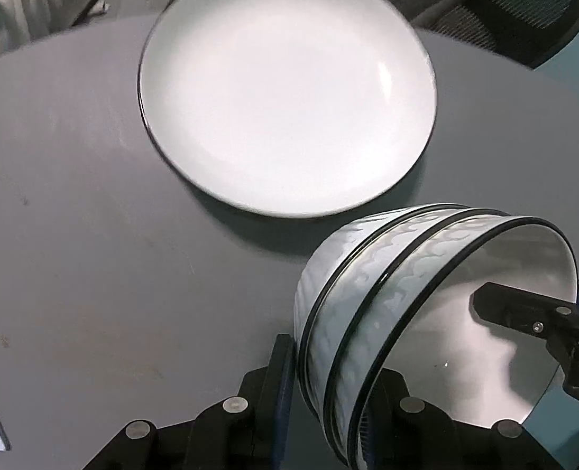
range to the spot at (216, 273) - 18.6 cm.
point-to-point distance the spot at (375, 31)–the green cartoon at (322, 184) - No green cartoon visible.
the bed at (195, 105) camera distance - Bed not found.
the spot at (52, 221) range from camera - 16.6 cm.
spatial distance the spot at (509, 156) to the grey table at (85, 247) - 32.9 cm.
